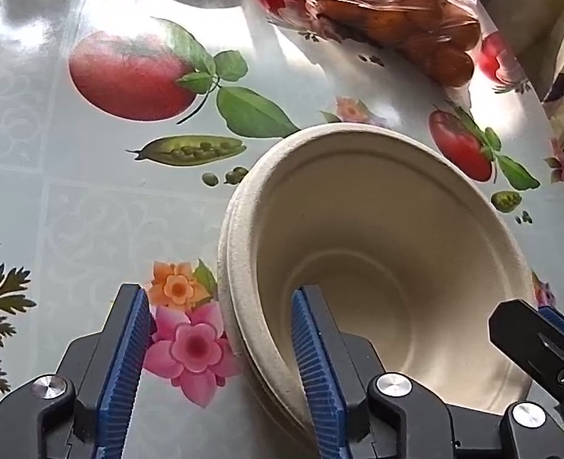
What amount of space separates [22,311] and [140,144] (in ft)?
0.31

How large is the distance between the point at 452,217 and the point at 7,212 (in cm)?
18.2

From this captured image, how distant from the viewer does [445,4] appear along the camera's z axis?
326 millimetres

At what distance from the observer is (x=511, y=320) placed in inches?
6.01

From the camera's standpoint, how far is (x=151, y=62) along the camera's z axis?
0.751ft

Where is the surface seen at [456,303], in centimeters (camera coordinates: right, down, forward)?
(7.5, 3.3, 18.9)

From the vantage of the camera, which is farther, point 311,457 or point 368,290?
point 368,290

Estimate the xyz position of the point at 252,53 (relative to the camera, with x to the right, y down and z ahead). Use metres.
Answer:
(-0.016, -0.108, 0.272)

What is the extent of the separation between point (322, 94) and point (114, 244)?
0.17 meters

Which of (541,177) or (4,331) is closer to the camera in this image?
(4,331)

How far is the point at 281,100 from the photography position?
0.861 ft

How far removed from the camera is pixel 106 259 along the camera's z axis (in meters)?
0.17

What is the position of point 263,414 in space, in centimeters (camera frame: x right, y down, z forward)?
(-0.5, 7.2, 17.0)

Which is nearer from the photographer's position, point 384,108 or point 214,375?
point 214,375

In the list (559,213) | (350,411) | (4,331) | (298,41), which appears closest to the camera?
(350,411)

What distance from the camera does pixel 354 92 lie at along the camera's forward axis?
0.30 m

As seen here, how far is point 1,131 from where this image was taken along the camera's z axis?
0.17 meters

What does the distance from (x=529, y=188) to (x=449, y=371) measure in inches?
9.96

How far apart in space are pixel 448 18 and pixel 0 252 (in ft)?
1.16

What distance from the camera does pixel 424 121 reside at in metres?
0.33

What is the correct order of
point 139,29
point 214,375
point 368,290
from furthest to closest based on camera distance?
point 139,29, point 368,290, point 214,375

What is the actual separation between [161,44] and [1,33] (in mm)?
91

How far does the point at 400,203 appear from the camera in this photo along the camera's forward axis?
0.19m
